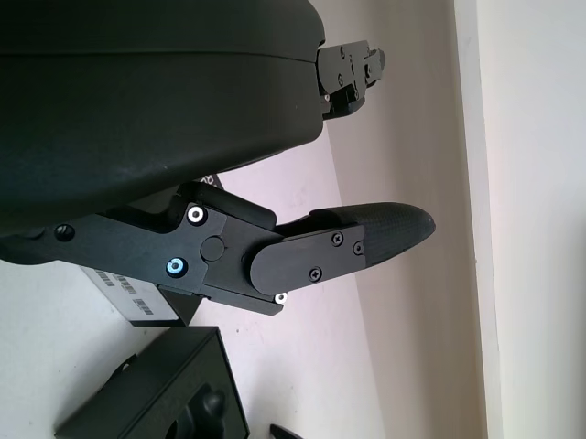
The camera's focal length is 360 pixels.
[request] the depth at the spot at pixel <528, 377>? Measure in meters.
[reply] 0.622 meters
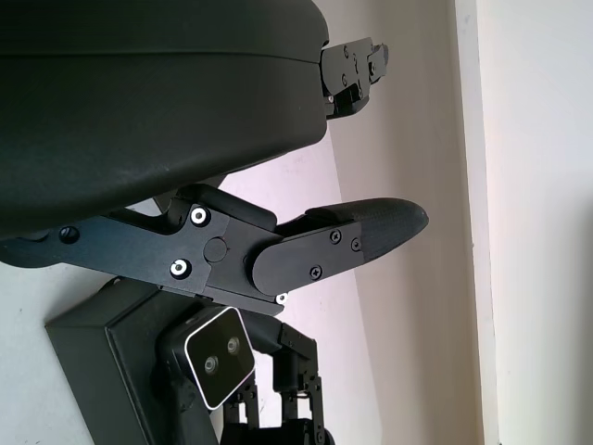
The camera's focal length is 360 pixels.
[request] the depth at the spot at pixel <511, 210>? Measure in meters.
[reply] 0.535 meters
